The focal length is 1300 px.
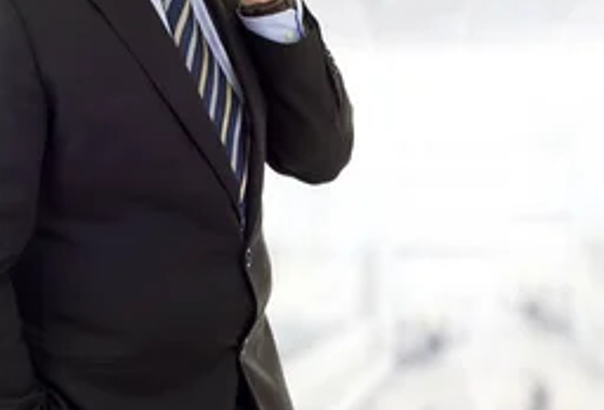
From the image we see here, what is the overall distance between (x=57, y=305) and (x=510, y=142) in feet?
19.3

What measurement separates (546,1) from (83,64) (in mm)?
6014

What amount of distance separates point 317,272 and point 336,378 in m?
0.81

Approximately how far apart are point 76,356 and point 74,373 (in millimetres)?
15

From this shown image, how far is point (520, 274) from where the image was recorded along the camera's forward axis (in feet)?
27.9

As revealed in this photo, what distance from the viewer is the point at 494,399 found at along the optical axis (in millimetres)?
8979

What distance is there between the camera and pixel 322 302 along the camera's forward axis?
7866 mm

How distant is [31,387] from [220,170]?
0.24 m

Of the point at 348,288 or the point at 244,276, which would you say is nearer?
the point at 244,276

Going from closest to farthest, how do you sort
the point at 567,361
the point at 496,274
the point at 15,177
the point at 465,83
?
the point at 15,177 → the point at 465,83 → the point at 496,274 → the point at 567,361

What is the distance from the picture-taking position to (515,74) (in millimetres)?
6738

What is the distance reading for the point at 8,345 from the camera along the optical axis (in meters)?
1.07

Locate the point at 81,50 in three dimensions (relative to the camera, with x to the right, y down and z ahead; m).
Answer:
(-0.18, -0.13, 1.11)

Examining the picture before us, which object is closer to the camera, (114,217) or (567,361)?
(114,217)

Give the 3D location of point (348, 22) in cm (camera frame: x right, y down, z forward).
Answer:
(20, -78, 551)

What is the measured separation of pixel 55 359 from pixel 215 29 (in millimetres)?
340

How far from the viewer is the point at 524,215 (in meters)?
8.27

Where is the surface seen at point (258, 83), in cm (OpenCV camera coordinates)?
(-4, -12, 125)

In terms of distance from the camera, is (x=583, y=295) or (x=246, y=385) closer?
(x=246, y=385)

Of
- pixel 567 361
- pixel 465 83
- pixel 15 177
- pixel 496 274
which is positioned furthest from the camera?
pixel 567 361

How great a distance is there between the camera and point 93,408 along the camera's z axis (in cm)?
115

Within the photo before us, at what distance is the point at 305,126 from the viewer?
4.11ft

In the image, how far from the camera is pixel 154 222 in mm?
1141
